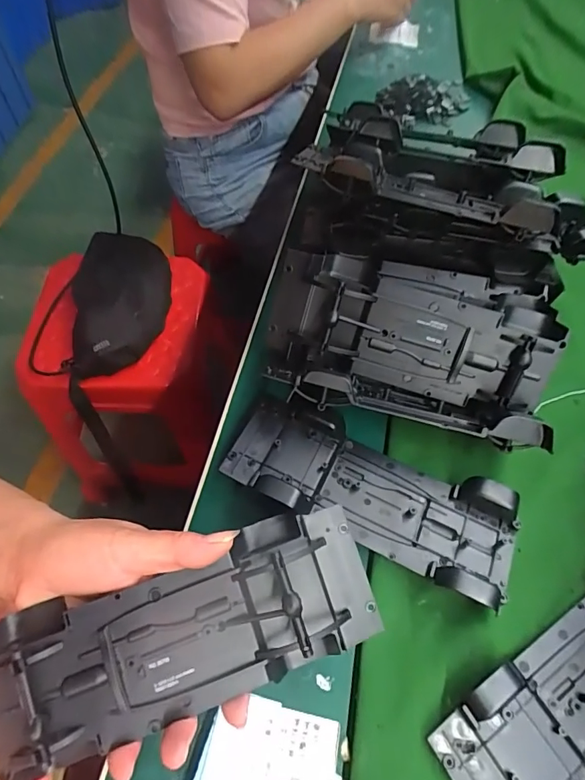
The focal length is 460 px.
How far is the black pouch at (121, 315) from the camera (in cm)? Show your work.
Endpoints: (108, 232), (108, 376)
True size ≈ 23.0 cm
Size in pixels = 376 - 232 = 144 px
Distance from the camera = focal length × true size / size in pixels = 460 × 23.0 / 144 = 73.5 cm
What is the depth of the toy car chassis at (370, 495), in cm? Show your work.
Endpoints: (239, 434), (512, 565)
True size ≈ 20.5 cm
Size in pixels = √((512 - 239)² + (565 - 434)²) = 303 px
Distance from the camera = focal length × true size / size in pixels = 460 × 20.5 / 303 = 31.1 cm
